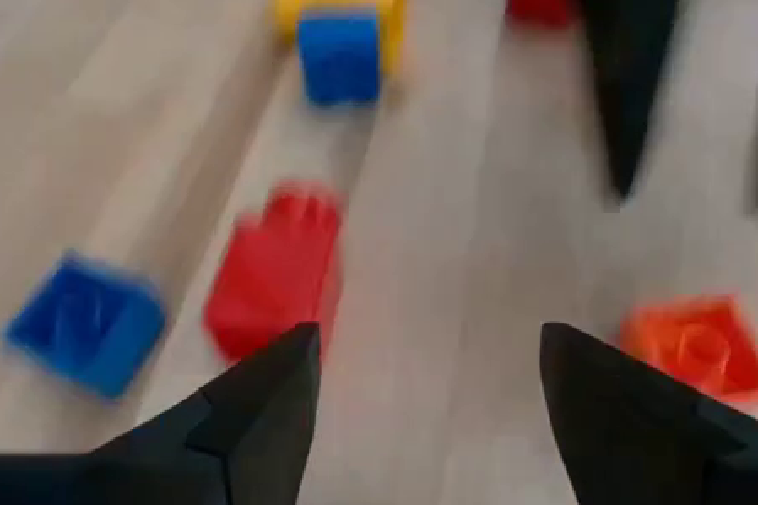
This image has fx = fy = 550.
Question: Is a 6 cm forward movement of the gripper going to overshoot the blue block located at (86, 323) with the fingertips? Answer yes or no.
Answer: Yes

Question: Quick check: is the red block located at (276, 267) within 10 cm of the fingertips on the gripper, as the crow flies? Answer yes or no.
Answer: Yes

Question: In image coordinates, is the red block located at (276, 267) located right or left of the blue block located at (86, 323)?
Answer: right

